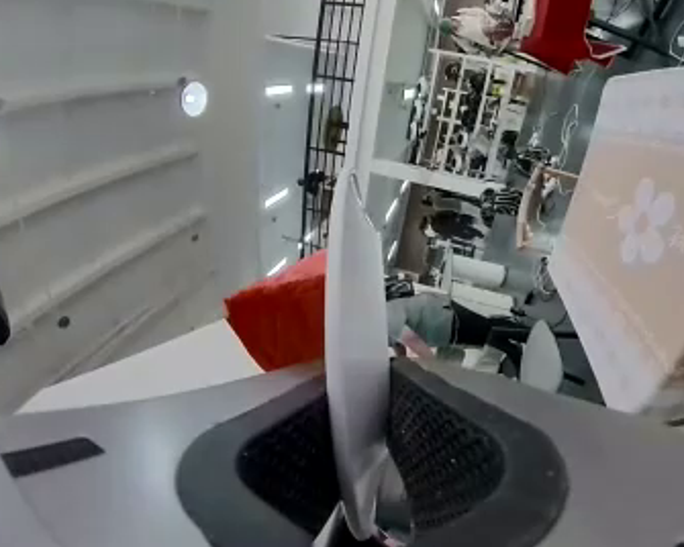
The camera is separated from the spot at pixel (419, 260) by 31.4 ft.
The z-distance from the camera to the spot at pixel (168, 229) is 20.4 ft.
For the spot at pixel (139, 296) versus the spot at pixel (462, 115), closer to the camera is the spot at pixel (462, 115).
